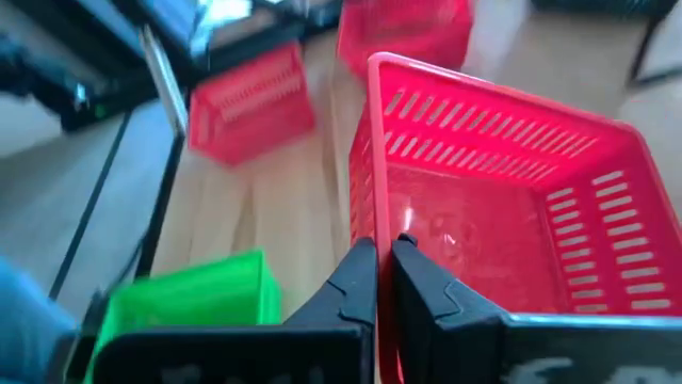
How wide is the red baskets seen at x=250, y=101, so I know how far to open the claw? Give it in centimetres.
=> I'd put it at 16 centimetres.
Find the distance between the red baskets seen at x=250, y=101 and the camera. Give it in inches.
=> I'd estimate 18 inches.
